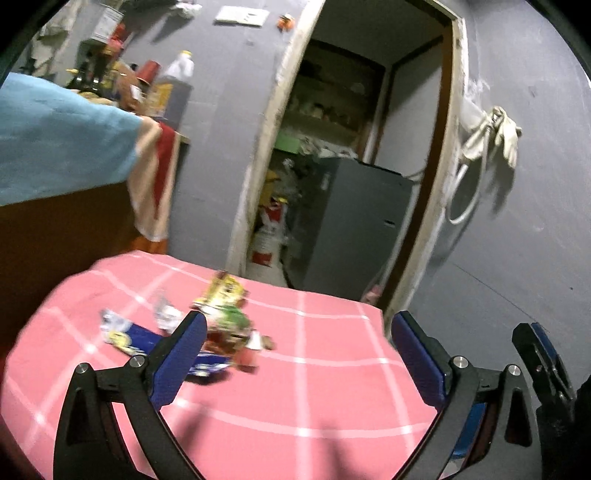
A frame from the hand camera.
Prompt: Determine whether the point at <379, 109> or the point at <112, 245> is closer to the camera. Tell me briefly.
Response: That's the point at <112, 245>.

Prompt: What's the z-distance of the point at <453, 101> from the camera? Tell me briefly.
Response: It's 66.3 centimeters away.

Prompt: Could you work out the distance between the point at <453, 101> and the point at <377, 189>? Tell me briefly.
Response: 62.7 centimeters

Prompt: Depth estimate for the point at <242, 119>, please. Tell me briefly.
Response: It's roughly 59.6 centimeters from the lens.

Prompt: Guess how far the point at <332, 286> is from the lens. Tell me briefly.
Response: 125.6 centimeters.

